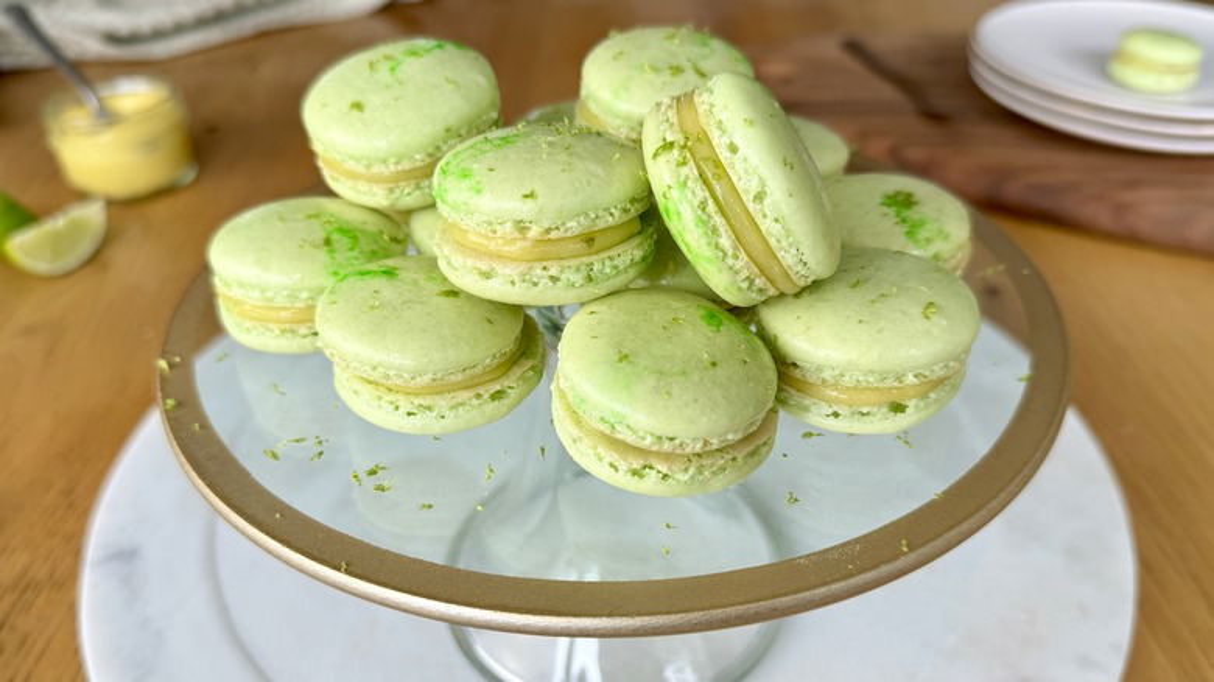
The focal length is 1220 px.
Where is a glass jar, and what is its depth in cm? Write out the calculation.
Location: (122, 139)
Edge pixels: (47, 134), (189, 142)
Apparent span = √((189 - 47)² + (142 - 134)²) = 142 px
Real span ≈ 6.1 cm
Depth = focal length · real span / apparent span = 1220 · 6.1 / 142 = 52.4 cm
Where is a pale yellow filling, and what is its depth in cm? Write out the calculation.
Location: (730, 198)
Edge pixels: (676, 100), (786, 293)
Apparent span = √((786 - 676)² + (293 - 100)²) = 222 px
Real span ≈ 4.8 cm
Depth = focal length · real span / apparent span = 1220 · 4.8 / 222 = 26.4 cm
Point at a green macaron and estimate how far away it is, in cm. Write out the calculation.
Location: (740, 190)
Edge pixels: (687, 92), (794, 291)
Apparent span = √((794 - 687)² + (291 - 92)²) = 226 px
Real span ≈ 4.9 cm
Depth = focal length · real span / apparent span = 1220 · 4.9 / 226 = 26.5 cm
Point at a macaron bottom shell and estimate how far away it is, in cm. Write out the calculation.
Location: (656, 461)
Edge pixels: (561, 441), (757, 467)
Apparent span = √((757 - 561)² + (467 - 441)²) = 198 px
Real span ≈ 4.2 cm
Depth = focal length · real span / apparent span = 1220 · 4.2 / 198 = 25.9 cm
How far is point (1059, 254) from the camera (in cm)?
47.3
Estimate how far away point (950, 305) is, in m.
0.28
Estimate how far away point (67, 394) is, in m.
0.42
